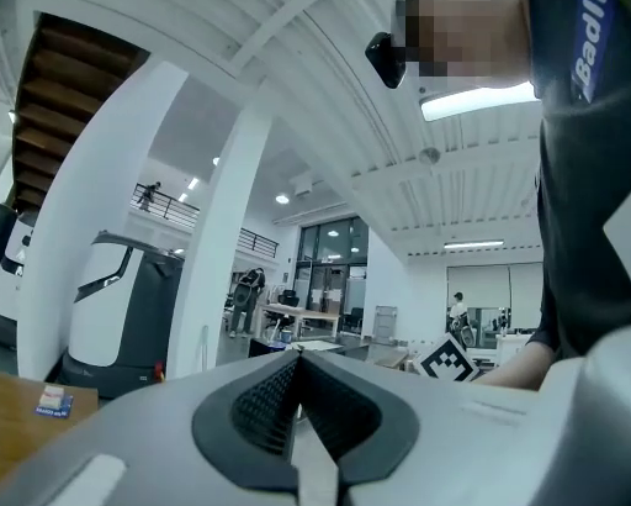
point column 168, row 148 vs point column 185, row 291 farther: point column 168, row 148
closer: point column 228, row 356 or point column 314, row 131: point column 314, row 131
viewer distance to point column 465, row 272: 444 cm
